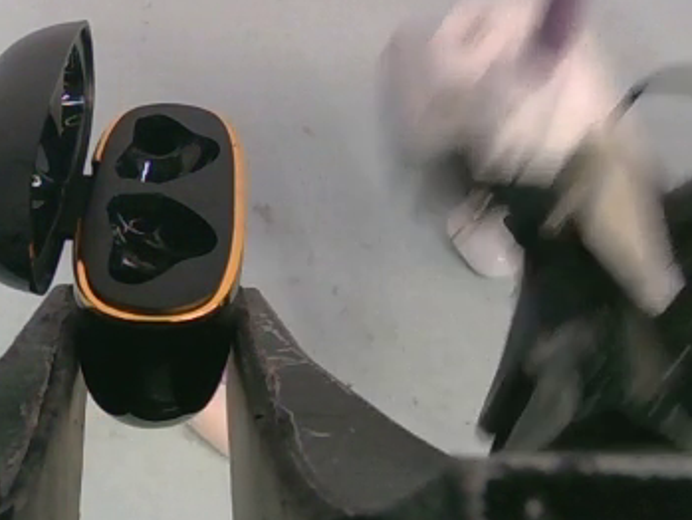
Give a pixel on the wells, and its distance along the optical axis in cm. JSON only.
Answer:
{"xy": [155, 203], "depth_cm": 12.0}

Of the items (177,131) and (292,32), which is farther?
(292,32)

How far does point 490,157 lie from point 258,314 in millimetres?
83

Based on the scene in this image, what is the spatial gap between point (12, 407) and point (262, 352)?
1.37 inches

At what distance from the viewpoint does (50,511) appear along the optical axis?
0.090 metres

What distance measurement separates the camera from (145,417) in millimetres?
117

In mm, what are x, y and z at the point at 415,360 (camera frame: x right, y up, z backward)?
(30, -46, -413)

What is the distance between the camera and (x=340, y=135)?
1.587ft

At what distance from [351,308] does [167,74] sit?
162 mm

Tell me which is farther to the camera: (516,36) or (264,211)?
(264,211)

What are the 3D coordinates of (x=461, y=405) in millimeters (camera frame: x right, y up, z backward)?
(49, -66, -410)

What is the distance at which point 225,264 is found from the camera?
115 millimetres

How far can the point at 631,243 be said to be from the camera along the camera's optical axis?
222 millimetres

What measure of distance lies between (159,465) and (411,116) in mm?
189

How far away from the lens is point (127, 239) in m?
0.116

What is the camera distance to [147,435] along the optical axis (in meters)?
0.329

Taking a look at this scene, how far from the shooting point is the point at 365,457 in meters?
0.081

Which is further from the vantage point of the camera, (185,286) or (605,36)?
(605,36)
